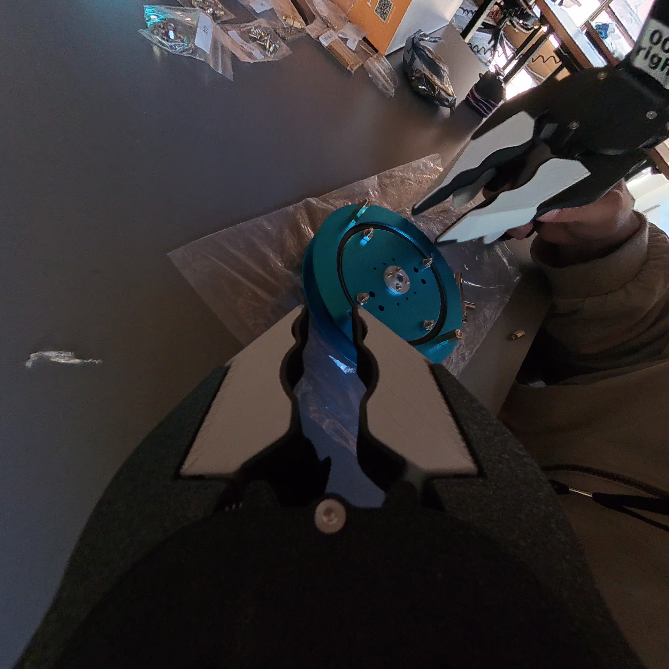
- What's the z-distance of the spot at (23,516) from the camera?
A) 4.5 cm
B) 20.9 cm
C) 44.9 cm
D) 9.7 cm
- D
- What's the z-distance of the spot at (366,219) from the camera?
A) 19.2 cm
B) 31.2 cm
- A
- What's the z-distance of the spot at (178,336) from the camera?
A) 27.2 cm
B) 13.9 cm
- B
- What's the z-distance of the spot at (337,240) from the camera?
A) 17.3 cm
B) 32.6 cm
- A
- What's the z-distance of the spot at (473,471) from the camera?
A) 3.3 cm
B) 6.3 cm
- B
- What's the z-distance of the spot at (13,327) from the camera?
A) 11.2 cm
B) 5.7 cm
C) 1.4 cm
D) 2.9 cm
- A
